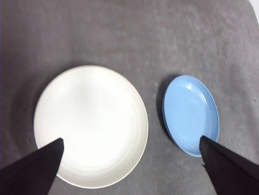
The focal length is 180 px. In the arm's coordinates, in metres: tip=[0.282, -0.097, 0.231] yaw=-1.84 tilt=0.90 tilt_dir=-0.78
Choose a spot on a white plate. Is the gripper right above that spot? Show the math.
White plate: pixel (91, 126)
Spot straight below the gripper: (62, 161)
Gap right in the image: about 0.040 m
Gap up in the image: about 0.059 m
Image right, in the arm's axes = (cos(yaw), sin(yaw)) = (cos(-1.84), sin(-1.84)) = (-0.266, -0.964)
Image up, in the arm's axes = (-sin(yaw), cos(yaw)) = (0.964, -0.266)
Move = gap right * image right + gap up * image up = 0.040 * (-0.266, -0.964) + 0.059 * (0.964, -0.266) = (0.046, -0.054) m
New position = tip + move = (0.282, -0.097) + (0.046, -0.054) = (0.328, -0.151) m
Distance to move = sqrt(0.046^2 + (-0.054)^2) = 0.071 m
Lined up (within 0.02 m)? 0.071 >= 0.02, so no
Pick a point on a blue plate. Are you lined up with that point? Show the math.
Blue plate: pixel (190, 114)
Spot straight below the gripper: (62, 161)
Gap right in the image: about 0.301 m
Gap up in the image: about 0.124 m
Image right, in the arm's axes = (cos(yaw), sin(yaw)) = (cos(-1.84), sin(-1.84)) = (-0.266, -0.964)
Image up, in the arm's axes = (-sin(yaw), cos(yaw)) = (0.964, -0.266)
Move = gap right * image right + gap up * image up = 0.301 * (-0.266, -0.964) + 0.124 * (0.964, -0.266) = (0.039, -0.323) m
New position = tip + move = (0.282, -0.097) + (0.039, -0.323) = (0.321, -0.420) m
Distance to move = sqrt(0.039^2 + (-0.323)^2) = 0.325 m
Lined up (within 0.02 m)? 0.325 >= 0.02, so no
